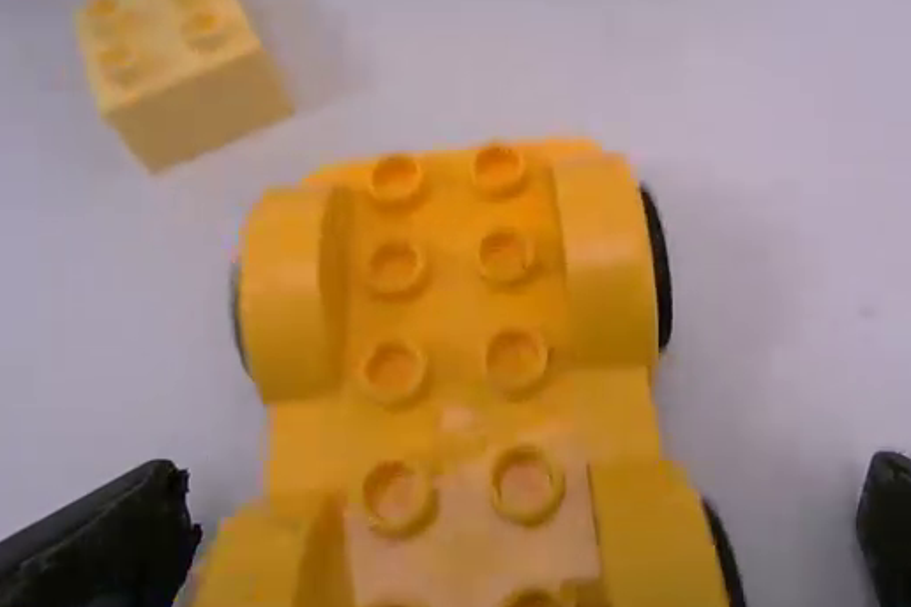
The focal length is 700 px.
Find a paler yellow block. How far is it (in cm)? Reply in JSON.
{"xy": [182, 74], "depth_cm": 13.7}
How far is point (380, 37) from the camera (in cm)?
17.3
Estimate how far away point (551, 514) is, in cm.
8.7
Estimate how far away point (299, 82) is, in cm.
16.6
